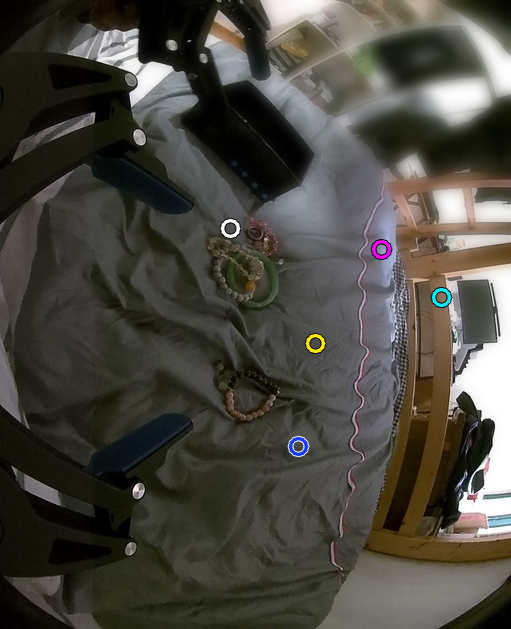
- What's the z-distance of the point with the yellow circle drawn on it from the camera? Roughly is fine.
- The point with the yellow circle drawn on it lies at roughly 0.33 m from the camera.
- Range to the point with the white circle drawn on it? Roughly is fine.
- The range from the camera to the point with the white circle drawn on it is 0.28 m.
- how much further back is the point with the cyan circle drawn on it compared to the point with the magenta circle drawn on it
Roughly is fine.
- The camera's distance to the point with the cyan circle drawn on it is greater than its distance to the point with the magenta circle drawn on it by 0.18 m.
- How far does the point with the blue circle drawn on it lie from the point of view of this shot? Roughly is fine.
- The point with the blue circle drawn on it sits 0.29 m from the camera.
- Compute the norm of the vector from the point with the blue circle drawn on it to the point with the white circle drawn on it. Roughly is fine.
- Taking depth into account, the point with the blue circle drawn on it and the point with the white circle drawn on it are 0.29 m apart.
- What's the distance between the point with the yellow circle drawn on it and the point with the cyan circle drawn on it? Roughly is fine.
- The point with the cyan circle drawn on it lies at a distance from the point with the yellow circle drawn on it of about 0.72 m.
